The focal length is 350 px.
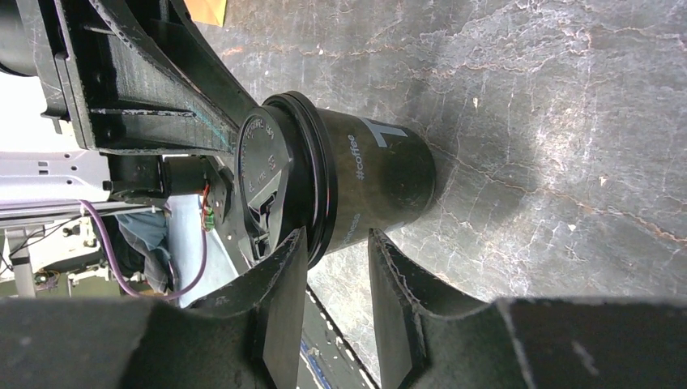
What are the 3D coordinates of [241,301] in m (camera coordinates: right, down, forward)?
(-0.021, 0.022, 0.073)

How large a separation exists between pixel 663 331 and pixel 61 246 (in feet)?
5.279

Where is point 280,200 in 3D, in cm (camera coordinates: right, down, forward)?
(-2.6, 0.2, 14.8)

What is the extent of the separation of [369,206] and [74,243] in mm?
1489

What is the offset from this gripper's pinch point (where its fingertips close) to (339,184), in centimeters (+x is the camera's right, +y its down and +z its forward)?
(0.0, -2.2, 0.3)

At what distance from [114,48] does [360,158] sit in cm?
13.4

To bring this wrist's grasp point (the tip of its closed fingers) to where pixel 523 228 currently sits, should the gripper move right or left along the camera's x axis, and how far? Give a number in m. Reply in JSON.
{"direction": "right", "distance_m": 0.094}

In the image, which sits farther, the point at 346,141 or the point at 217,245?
the point at 217,245

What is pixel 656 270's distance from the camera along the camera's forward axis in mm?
136

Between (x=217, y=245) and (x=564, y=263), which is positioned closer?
(x=564, y=263)

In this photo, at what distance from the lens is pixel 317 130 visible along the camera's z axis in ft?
0.497

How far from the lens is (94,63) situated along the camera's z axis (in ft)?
0.563

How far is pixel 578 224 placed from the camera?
15.6 centimetres

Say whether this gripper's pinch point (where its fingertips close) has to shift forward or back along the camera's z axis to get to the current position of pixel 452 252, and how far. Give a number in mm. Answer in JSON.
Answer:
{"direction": "forward", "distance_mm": 63}

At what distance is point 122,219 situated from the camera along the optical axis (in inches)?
33.13

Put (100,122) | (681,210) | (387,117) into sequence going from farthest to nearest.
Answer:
(387,117)
(100,122)
(681,210)

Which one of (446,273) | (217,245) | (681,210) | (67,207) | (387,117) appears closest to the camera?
(681,210)

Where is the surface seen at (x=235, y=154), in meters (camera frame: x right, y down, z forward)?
(-0.058, -0.023, 0.192)

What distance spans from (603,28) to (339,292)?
254 mm

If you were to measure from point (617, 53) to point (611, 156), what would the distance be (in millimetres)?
41

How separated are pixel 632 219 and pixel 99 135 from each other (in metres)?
0.254

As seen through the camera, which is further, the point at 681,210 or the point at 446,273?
the point at 446,273

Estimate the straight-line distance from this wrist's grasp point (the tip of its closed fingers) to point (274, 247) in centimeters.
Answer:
2.9

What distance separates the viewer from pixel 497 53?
179mm

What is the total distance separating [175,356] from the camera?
3.8cm

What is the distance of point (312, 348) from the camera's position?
0.357 metres

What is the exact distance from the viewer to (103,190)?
1.491 feet
